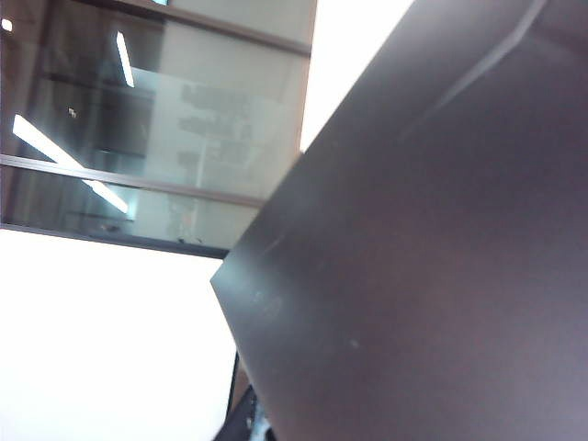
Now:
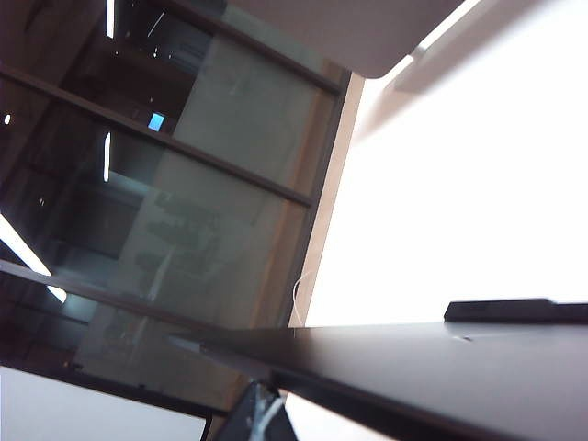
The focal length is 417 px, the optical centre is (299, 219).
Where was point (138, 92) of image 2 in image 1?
out of view
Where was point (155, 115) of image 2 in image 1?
out of view
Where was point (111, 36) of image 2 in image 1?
out of view
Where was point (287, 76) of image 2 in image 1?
out of view
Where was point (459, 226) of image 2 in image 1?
out of view
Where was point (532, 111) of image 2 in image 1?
out of view
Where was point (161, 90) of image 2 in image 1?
out of view
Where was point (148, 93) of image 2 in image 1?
out of view
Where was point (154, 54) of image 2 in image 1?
out of view
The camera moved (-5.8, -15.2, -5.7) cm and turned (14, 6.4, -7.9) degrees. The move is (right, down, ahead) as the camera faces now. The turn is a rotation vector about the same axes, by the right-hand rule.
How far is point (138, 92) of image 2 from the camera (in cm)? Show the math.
Match in image 1: out of view, so can't triangulate
Depth by eye ~ 239.4 cm
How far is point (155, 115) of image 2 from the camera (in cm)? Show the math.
Match in image 1: out of view, so can't triangulate
Depth by eye ~ 240.1 cm
